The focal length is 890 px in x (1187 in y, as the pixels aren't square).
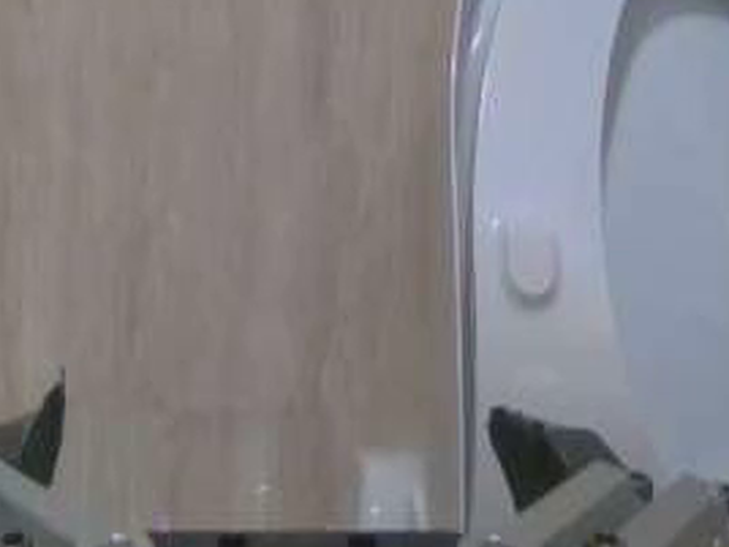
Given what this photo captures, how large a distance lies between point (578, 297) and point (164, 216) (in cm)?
37.4

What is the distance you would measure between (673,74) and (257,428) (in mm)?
379

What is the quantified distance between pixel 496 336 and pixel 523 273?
3.1 centimetres

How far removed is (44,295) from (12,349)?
4.2 cm

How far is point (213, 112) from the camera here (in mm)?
761

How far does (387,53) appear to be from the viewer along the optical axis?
31.37 inches

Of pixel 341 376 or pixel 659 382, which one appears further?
pixel 341 376

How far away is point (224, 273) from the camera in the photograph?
2.466ft

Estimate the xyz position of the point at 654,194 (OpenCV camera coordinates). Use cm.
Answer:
(18.3, -4.0, 60.0)

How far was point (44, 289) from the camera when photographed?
0.719m

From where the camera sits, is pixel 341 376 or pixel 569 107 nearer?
pixel 569 107

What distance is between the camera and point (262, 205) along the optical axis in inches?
30.03

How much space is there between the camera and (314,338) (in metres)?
0.766

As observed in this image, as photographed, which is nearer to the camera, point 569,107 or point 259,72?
point 569,107

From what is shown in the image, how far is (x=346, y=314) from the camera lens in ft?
2.527

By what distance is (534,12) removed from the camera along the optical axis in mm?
562

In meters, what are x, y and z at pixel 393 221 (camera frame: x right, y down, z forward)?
(0.020, -0.035, 0.785)

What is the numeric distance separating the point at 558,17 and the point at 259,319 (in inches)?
12.68

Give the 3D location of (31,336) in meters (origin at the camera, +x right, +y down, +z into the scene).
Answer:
(-0.281, 0.040, 0.714)

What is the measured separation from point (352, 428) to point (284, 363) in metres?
0.071

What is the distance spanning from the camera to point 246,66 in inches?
30.32
